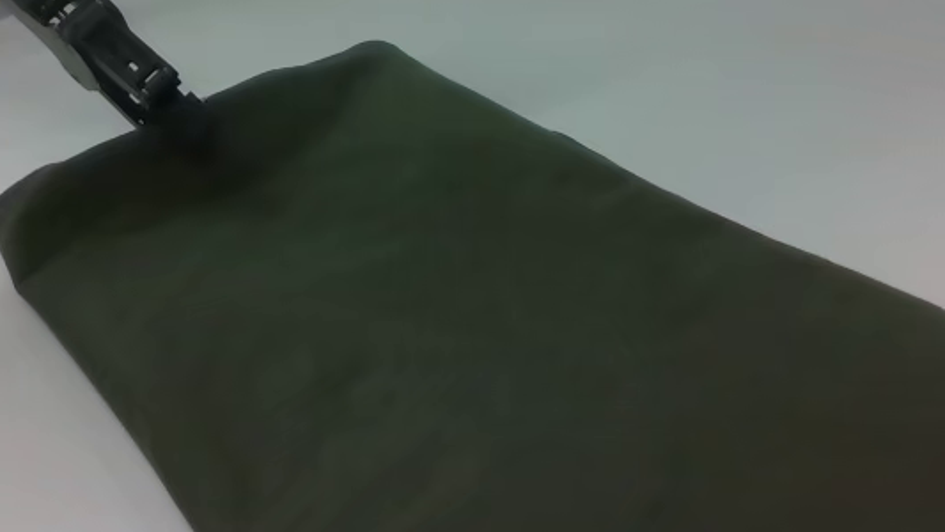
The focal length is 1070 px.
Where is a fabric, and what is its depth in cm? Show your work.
Location: (406, 314)
Opposite edges: (18, 289), (892, 289)
Apparent size = 892 − 18 = 874 px
True size ≈ 34.3 cm
Distance from the camera = focal length × true size ÷ apparent size = 1070 × 34.3 ÷ 874 = 42.0 cm
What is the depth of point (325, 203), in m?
0.493
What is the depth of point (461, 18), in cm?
68.2
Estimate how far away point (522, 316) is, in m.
0.387
